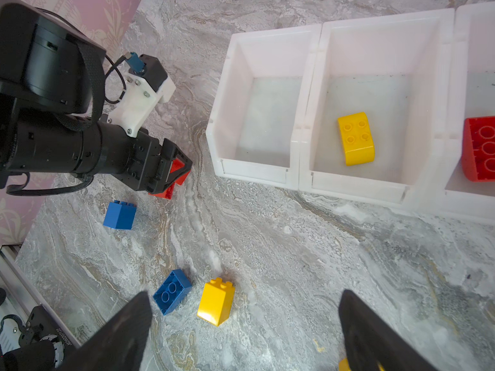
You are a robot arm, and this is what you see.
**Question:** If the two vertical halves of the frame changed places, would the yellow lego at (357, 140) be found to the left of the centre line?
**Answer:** Yes.

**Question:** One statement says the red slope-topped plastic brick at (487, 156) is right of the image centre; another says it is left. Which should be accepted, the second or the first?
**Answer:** The first.

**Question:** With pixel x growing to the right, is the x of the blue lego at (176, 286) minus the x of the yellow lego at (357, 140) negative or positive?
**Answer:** Negative.

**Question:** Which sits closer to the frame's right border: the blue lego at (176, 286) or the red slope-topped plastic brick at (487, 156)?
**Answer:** The red slope-topped plastic brick.

